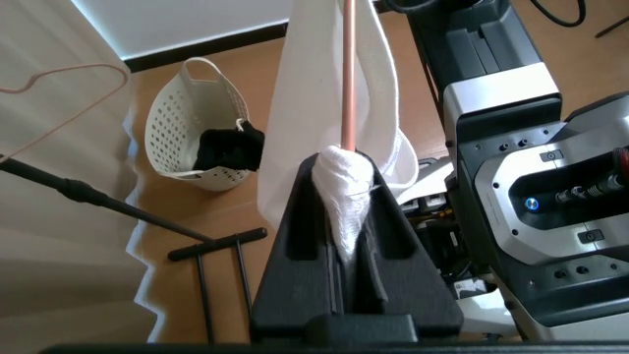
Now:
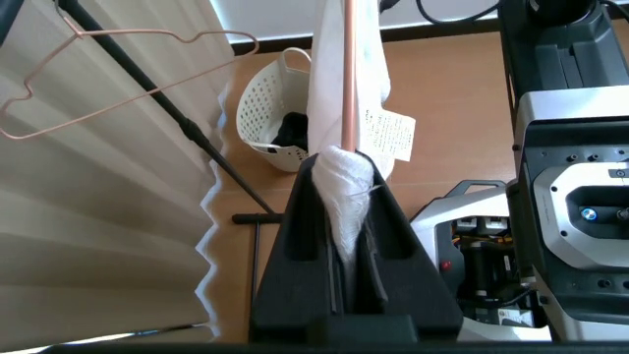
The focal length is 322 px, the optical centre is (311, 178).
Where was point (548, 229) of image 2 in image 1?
[499, 230]
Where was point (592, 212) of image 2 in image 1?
[533, 201]
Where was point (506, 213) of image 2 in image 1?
[443, 189]
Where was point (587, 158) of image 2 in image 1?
[517, 144]
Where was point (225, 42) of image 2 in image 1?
[117, 60]
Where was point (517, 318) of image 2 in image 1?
[471, 286]
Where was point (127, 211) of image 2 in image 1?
[24, 294]
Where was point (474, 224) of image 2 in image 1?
[416, 205]
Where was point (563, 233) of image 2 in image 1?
[514, 232]
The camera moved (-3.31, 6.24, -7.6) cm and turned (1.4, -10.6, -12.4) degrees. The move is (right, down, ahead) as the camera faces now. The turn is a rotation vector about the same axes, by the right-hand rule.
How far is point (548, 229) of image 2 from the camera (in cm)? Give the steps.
Match in image 1: (499, 230)
Lens distortion: small
Corrected for the turn = (499, 230) rotated by (-1.4, 10.6, 12.4) degrees = (571, 298)
Parallax in y = 298 - 229 = 69 px
Pixels from centre = 298 - 178 = 120 px
Depth = (focal length × move down - pixels from centre × move ahead) / parallax = (322 × 6.24 - 120 × (-7.6)) / 69 = (2009.28 - (-912)) / 69 = 2921.28 / 69 = 42.3 cm
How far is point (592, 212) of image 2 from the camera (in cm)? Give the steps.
Match in image 1: (533, 201)
Lens distortion: small
Corrected for the turn = (533, 201) rotated by (-1.4, 10.6, 12.4) degrees = (622, 276)
Parallax in y = 276 - 212 = 64 px
Pixels from centre = 276 - 178 = 98 px
Depth = (focal length × move down - pixels from centre × move ahead) / parallax = (322 × 6.24 - 98 × (-7.6)) / 64 = (2009.28 - (-744.8)) / 64 = 2754.08 / 64 = 43.0 cm
